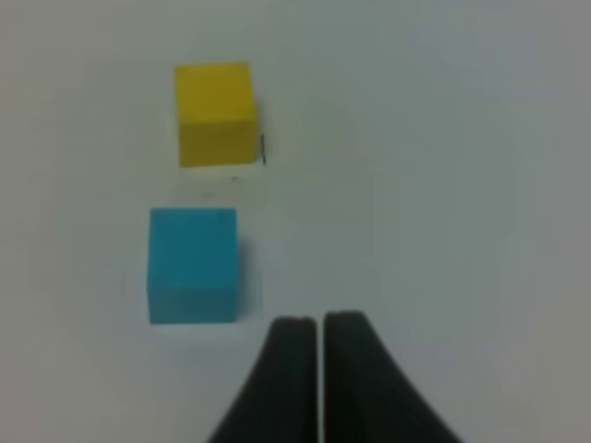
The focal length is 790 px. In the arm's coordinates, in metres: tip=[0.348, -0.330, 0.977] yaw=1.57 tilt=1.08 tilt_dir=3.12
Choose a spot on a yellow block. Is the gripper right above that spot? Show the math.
Yellow block: at (214, 110)
Going straight down, the gripper lands: below the image
Offset right in the image ≈ -0.029 m
Offset up in the image ≈ 0.221 m
Image right, in the arm's axes = (cos(yaw), sin(yaw)) = (cos(1.57), sin(1.57)) = (0.001, 1.000)
Image up, in the arm's axes = (-sin(yaw), cos(yaw)) = (-1.000, 0.001)
Move = offset right × image right + offset up × image up = -0.029 × (0.001, 1.000) + 0.221 × (-1.000, 0.001) = (-0.221, -0.029) m
Target = tip + move = (0.348, -0.330) + (-0.221, -0.029) = (0.127, -0.359) m
Length of the move = √((-0.221)² + (-0.029)²) = 0.223 m
Lined up (within 0.02 m)? 0.223 ≥ 0.02, so no
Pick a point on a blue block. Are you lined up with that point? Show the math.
Blue block: at (192, 263)
Going straight down, the gripper lands: below the image
Offset right in the image ≈ -0.035 m
Offset up in the image ≈ 0.134 m
Image right, in the arm's axes = (cos(yaw), sin(yaw)) = (cos(1.57), sin(1.57)) = (0.001, 1.000)
Image up, in the arm's axes = (-sin(yaw), cos(yaw)) = (-1.000, 0.001)
Move = offset right × image right + offset up × image up = -0.035 × (0.001, 1.000) + 0.134 × (-1.000, 0.001) = (-0.134, -0.035) m
Target = tip + move = (0.348, -0.330) + (-0.134, -0.035) = (0.214, -0.365) m
Length of the move = √((-0.134)² + (-0.035)²) = 0.138 m
Lined up (within 0.02 m)? 0.138 ≥ 0.02, so no
